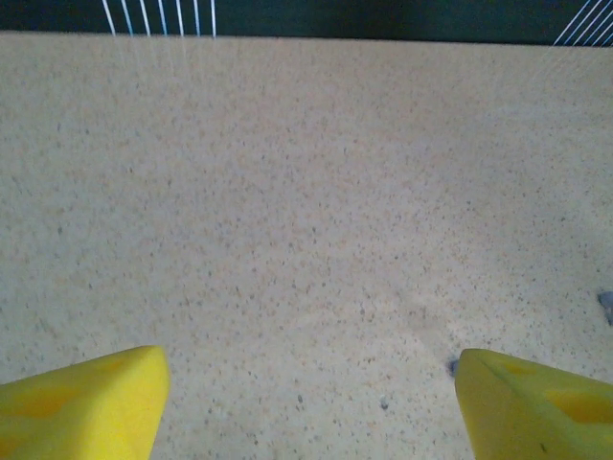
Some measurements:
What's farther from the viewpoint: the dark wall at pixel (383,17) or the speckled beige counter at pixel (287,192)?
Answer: The dark wall is more distant.
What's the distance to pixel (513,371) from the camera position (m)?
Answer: Around 0.080 metres.
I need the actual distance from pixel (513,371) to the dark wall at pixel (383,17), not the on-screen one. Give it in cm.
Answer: 49.2 centimetres
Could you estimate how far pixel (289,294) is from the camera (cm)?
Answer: Depth: 31.0 centimetres.
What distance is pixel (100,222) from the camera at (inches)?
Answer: That's 12.3 inches.
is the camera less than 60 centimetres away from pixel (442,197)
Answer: Yes.
